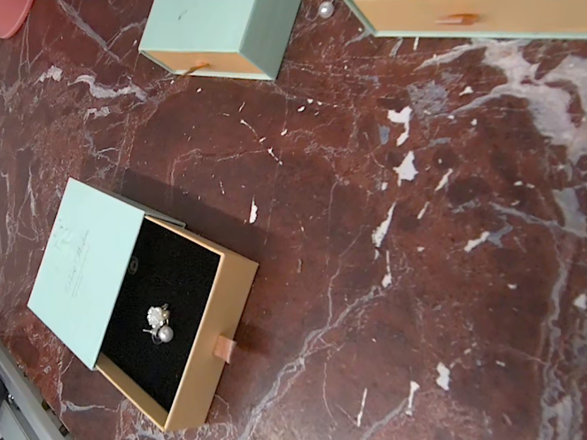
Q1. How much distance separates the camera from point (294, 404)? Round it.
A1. 23 centimetres.

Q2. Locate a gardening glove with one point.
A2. Not in the image.

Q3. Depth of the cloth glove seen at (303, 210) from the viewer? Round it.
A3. No cloth glove visible.

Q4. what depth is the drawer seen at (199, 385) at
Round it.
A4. 24 centimetres.

